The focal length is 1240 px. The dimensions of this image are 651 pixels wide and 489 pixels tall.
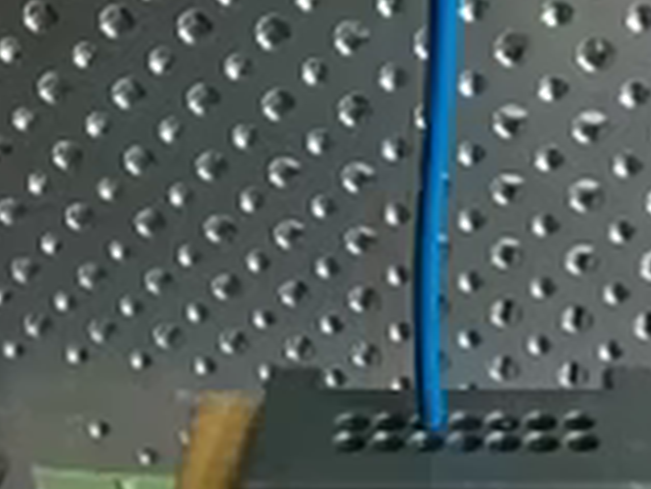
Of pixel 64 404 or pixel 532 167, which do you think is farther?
pixel 64 404

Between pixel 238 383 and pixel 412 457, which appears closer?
pixel 412 457

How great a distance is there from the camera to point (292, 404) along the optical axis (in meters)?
0.119

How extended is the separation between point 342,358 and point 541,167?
8.7 cm

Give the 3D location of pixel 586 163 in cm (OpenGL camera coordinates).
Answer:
(6.6, 2.1, -31.1)

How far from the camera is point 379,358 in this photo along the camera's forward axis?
361 mm

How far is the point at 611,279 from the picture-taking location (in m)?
0.328

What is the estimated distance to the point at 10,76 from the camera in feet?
1.099

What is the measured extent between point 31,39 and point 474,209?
0.121 metres

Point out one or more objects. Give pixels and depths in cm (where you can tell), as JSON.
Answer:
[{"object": "black connector block", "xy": [462, 470], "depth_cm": 10.6}, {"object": "blue cable", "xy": [441, 101]}]

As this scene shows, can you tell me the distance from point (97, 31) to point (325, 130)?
0.202 ft

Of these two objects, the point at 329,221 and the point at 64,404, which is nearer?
the point at 329,221

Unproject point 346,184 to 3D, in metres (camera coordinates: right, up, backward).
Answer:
(0.006, 0.016, -0.330)

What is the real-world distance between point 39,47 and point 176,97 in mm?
36

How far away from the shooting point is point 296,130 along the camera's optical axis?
12.77 inches

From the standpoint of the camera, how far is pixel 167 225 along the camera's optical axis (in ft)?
1.149

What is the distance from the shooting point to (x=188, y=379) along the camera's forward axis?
380mm

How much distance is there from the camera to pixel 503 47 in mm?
302
